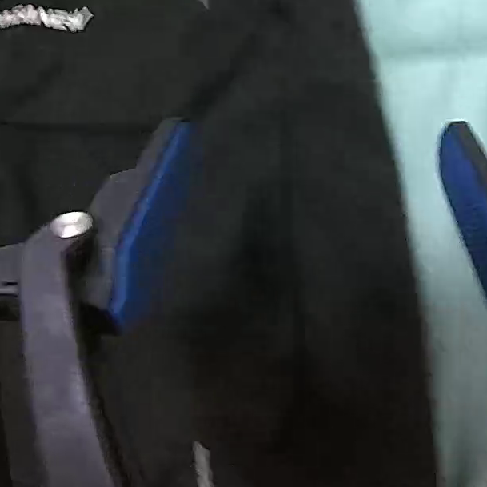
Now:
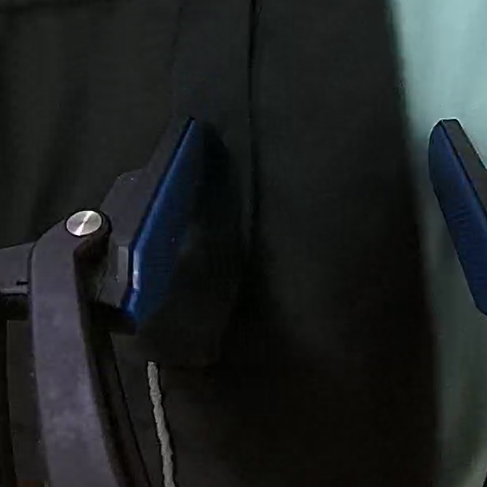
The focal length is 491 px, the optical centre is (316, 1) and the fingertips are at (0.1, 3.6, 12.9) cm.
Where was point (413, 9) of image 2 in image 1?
[414, 169]
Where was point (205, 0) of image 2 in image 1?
[234, 153]
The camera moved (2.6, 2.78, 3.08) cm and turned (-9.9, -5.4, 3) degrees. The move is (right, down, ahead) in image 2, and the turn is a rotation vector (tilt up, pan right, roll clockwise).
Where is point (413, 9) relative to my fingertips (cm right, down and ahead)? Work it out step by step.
In image 1: (414, 169)
Lens distortion: too large to triangulate
Depth ≈ 15.1 cm
Right of the camera = (x − centre x) × depth / focal length = (413 − 316) × 15.1 / 491 = 3.0 cm
Down from the camera = (y − centre y) × depth / focal length = (9 − 1) × 15.1 / 491 = 0.2 cm
From the fingertips = (right, down, depth) − fingertips = (3.0, 0.2, 15.1) − (0.1, 3.6, 12.9) = (2.9, -3.4, 2.2) cm
If I closed now, would that point be between the fingertips? no
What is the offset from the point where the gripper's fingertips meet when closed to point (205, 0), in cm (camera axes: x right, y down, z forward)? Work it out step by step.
In image 1: (234, 153)
Lens distortion: small
Corrected for the turn = (234, 153) rotated by (9.9, 5.4, -3) degrees = (289, 65)
Disparity in x = 289 − 205 = 84 px
Pixels from centre = 289 − 316 = -27 px
Depth = (focal length × move right − pixels from centre × move ahead) / disparity = (491 × 2.6 − (-27) × 3.08) / 84 = (1276.6 − (-83.16)) / 84 = 1359.76 / 84 = 16.2 cm
Right of the camera = (x − centre x) × depth / focal length = (205 − 316) × 16.2 / 491 = -3.7 cm
Down from the camera = (y − centre y) × depth / focal length = (0 − 1) × 16.2 / 491 = 0.0 cm
From the fingertips = (right, down, depth) − fingertips = (-3.7, 0.0, 16.2) − (0.1, 3.6, 12.9) = (-3.8, -3.6, 3.3) cm
If I closed now, would that point be between the fingertips? no
